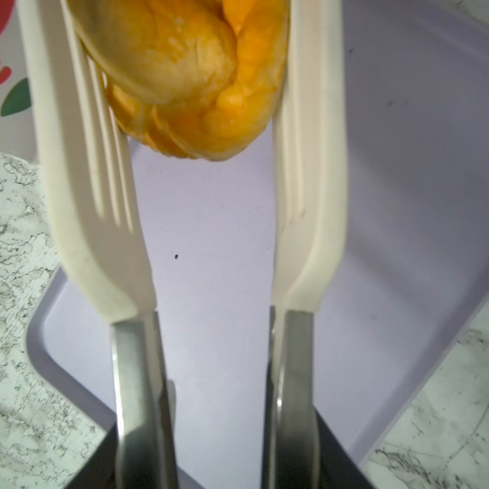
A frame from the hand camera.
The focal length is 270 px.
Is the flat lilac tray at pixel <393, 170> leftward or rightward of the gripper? Right
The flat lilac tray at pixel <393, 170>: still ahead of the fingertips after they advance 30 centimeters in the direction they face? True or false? False
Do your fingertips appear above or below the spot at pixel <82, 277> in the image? Below
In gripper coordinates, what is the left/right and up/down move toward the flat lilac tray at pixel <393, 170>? 12.1 centimeters right, then 4.0 centimeters up
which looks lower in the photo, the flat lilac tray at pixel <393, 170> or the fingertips The fingertips
